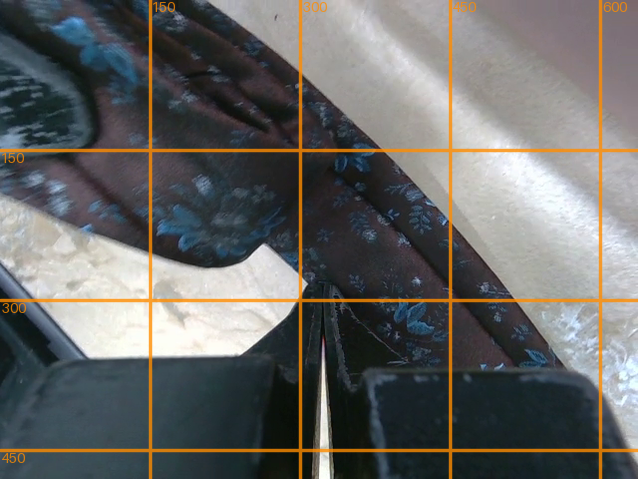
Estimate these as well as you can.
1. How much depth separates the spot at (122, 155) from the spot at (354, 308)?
2.5 in
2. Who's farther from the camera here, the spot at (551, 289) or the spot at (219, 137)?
the spot at (551, 289)
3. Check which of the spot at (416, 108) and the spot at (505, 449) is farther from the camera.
the spot at (416, 108)
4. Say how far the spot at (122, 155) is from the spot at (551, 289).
5.1 in
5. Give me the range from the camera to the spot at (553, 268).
4.9 in
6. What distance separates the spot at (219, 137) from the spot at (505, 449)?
2.6 in
